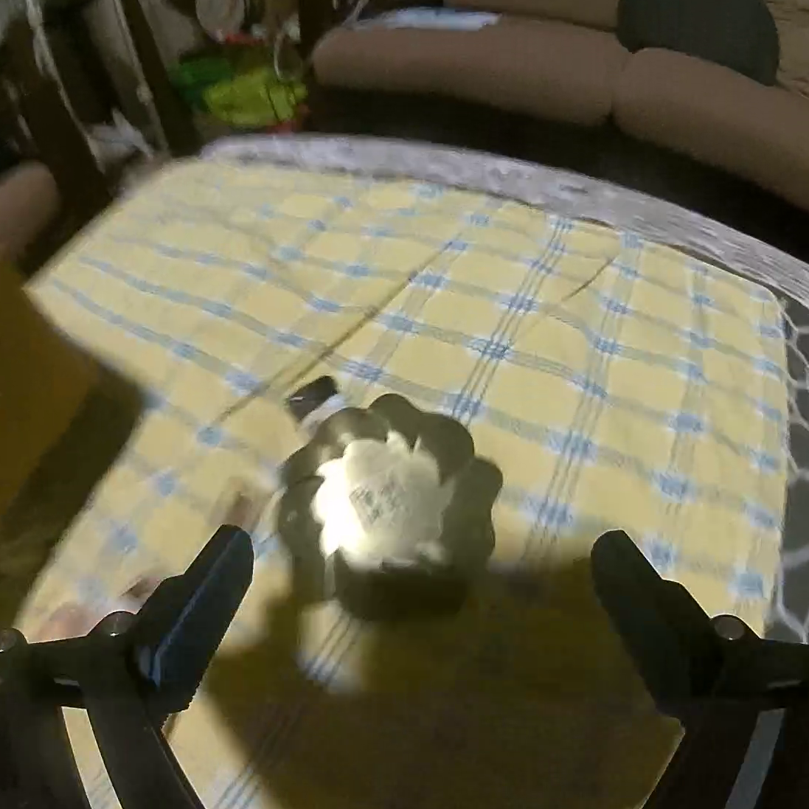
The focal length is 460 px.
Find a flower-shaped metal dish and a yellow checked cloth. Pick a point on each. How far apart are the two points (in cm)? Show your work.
Flower-shaped metal dish: at (384, 523), depth: about 15.4 cm
Yellow checked cloth: at (609, 367), depth: about 18.8 cm
Offset across the image: about 11.2 cm
Depth offset = 18.8 - 15.4 = 3.4 cm
Straight-line distance = sqrt(offset across the image^2 + depth offset^2) = sqrt(11.2^2 + 3.4^2) = 11.7 cm
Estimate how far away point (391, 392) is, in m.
0.187
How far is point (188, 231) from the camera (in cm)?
27.5
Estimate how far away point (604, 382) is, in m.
0.184
